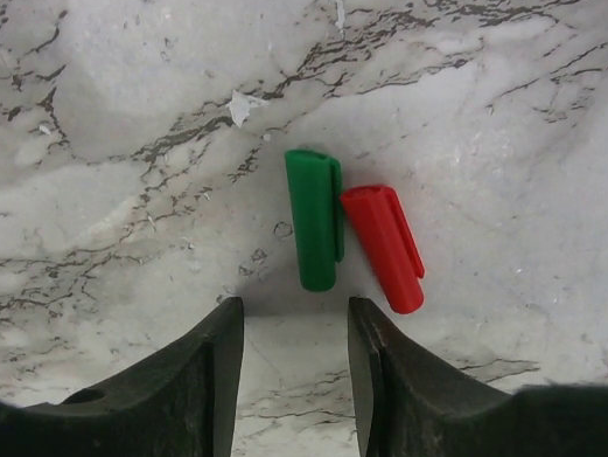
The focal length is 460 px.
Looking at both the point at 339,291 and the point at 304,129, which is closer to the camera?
the point at 304,129

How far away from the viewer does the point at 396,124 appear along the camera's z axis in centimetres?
12.4

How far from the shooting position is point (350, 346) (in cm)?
13.3

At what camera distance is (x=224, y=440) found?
0.358ft

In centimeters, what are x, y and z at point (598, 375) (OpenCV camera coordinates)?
(10.4, 5.2, 15.6)

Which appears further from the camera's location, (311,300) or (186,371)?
(311,300)

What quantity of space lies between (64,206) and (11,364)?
0.241ft

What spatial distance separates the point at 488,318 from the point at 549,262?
0.026 metres

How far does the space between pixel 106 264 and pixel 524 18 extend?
13.8 cm

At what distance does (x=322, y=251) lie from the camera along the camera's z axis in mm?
133

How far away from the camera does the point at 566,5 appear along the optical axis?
0.109 meters

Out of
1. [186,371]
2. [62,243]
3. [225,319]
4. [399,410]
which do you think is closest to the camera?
[399,410]

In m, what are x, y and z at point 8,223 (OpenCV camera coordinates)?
(-0.092, -0.001, 0.144)

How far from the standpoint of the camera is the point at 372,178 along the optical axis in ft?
0.429

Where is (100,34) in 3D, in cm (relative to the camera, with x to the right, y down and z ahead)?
(-5.1, -4.9, 11.9)

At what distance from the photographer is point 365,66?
118 millimetres

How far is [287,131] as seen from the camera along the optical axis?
127 mm

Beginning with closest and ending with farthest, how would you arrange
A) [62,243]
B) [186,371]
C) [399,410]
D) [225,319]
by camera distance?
[399,410], [186,371], [225,319], [62,243]

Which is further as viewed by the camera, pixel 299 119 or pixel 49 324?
pixel 49 324

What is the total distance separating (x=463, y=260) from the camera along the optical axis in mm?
140

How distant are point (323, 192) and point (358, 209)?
1.1 cm

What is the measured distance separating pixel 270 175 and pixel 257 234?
0.019 metres
